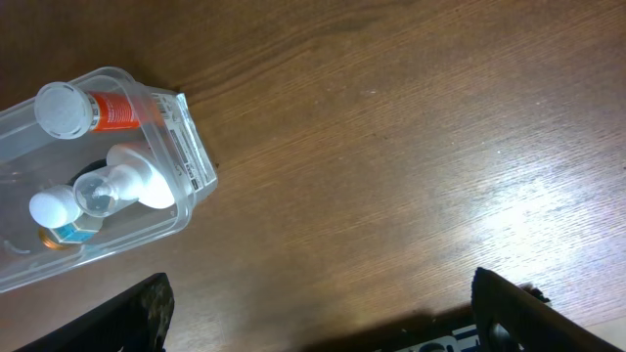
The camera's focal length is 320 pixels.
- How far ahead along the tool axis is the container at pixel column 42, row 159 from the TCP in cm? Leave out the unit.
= 25.7
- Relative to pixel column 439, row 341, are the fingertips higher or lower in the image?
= higher
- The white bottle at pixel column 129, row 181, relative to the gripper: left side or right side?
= left
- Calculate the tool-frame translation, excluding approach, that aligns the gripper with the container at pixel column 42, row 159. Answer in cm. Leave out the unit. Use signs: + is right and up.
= -30.6, -6.1
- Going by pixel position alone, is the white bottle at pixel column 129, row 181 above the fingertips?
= yes
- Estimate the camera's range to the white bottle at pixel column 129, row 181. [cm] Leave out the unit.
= 21.9
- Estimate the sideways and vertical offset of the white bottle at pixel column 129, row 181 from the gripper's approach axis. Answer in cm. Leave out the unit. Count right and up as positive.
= -12.6, -2.4
